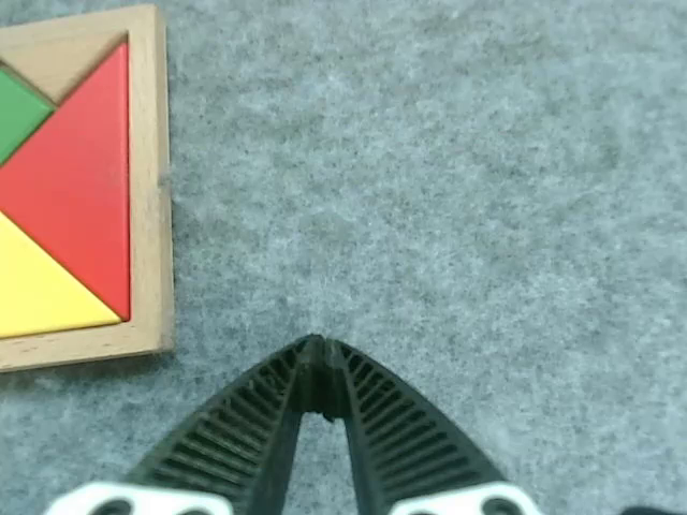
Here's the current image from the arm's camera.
Along the optical axis, pixel (446, 335) is offset behind pixel (249, 399) by four centimetres.
Along the optical axis, pixel (69, 71) is offset behind pixel (432, 450) by seven centimetres.
Along the optical axis, pixel (529, 55) is offset behind pixel (364, 465) by eight centimetres.
The Euclidean distance from pixel (69, 71) to pixel (249, 399) measures thirteen centimetres.
The estimated depth of pixel (435, 284) from the camera is fifteen centimetres.
